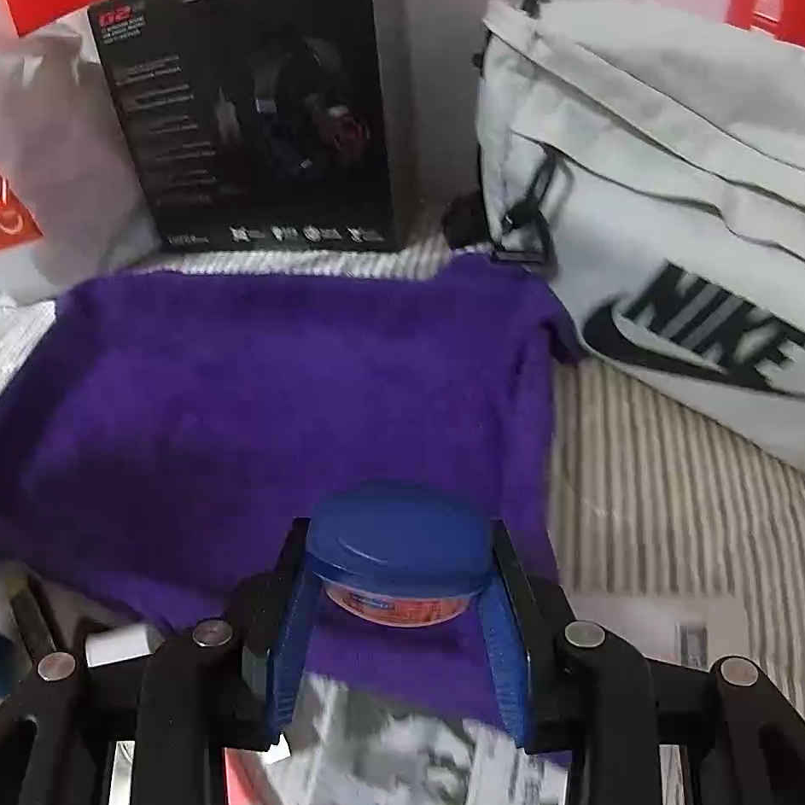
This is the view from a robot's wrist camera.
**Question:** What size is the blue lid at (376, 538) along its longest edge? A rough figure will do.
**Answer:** Around 4 centimetres

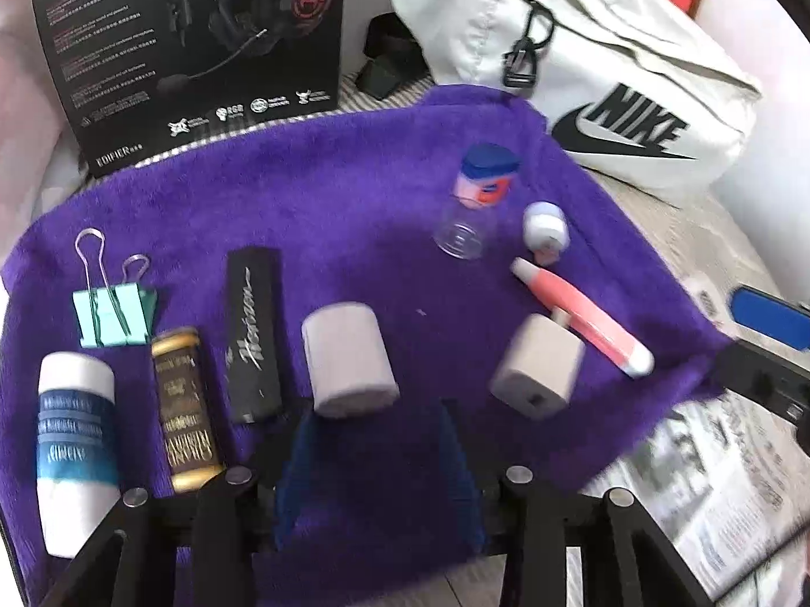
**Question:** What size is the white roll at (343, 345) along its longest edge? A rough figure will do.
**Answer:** Around 4 centimetres

